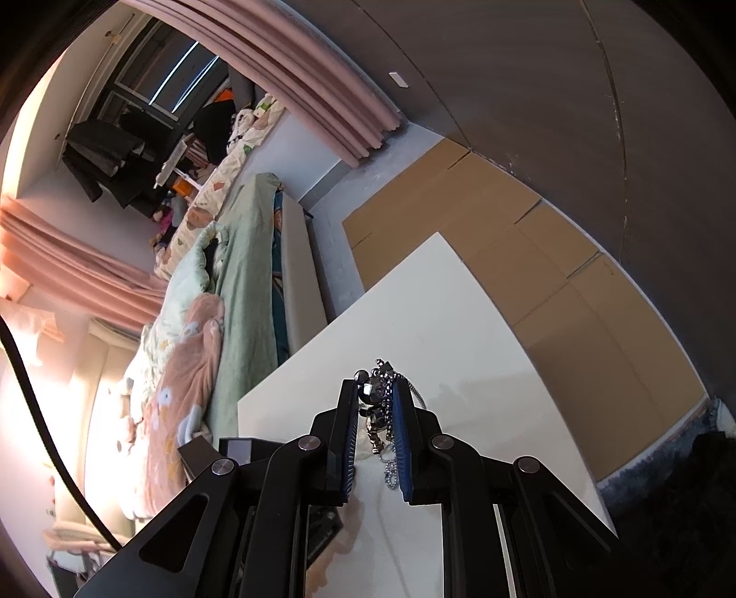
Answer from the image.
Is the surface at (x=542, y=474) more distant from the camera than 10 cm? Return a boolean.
False
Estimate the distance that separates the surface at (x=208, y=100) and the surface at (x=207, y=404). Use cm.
251.2 cm
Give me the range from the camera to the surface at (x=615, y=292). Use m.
0.488 m
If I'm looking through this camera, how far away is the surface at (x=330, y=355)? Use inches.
14.1 in
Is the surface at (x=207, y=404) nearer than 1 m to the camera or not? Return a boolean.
True
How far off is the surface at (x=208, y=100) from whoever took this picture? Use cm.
158.6 cm
